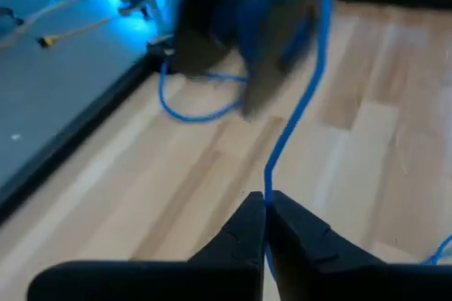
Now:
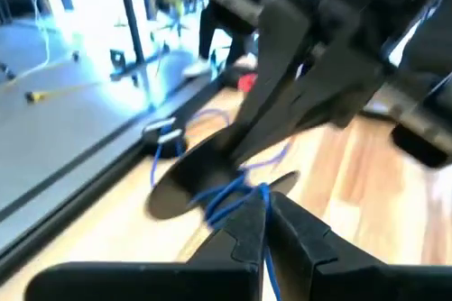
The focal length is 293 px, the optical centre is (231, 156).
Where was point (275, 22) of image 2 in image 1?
out of view
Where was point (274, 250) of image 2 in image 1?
on the gripper
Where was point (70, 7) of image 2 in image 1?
out of view
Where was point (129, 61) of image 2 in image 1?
out of view
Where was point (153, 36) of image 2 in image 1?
out of view
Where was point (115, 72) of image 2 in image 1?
[122, 5]
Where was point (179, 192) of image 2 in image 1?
moved
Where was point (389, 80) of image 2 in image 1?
out of view
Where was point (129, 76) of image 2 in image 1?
[138, 9]
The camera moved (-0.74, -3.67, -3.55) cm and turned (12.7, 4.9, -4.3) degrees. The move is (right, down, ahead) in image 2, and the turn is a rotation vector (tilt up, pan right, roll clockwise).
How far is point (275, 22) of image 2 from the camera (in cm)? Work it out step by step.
Match in image 1: out of view, so can't triangulate
Depth by eye ≈ 16.1 cm
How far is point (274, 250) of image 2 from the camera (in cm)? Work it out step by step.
Match in image 1: it moves with the camera, so can't triangulate
Depth by eye ≈ 8.7 cm
